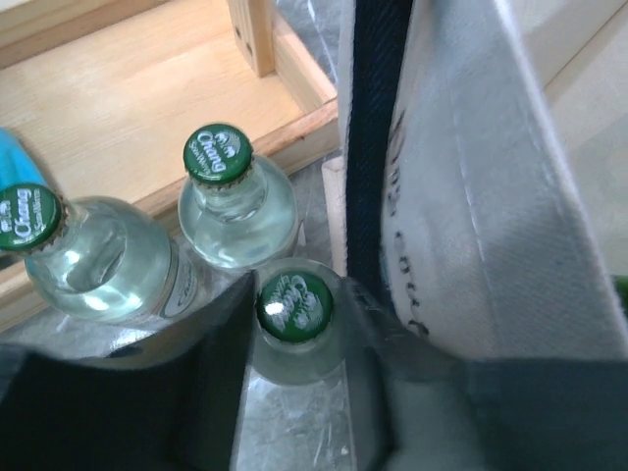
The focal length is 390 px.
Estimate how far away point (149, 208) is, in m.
0.260
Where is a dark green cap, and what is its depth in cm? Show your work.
Location: (219, 151)
Opposite edges: (183, 154), (251, 154)
Apparent span = 251 − 183 = 68 px
Real span ≈ 2.6 cm
Distance = focal length × real span ÷ apparent span = 390 × 2.6 ÷ 68 = 14.9 cm
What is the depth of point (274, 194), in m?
0.190
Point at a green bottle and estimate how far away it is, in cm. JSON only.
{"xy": [101, 260], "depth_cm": 17.2}
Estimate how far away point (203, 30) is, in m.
0.365
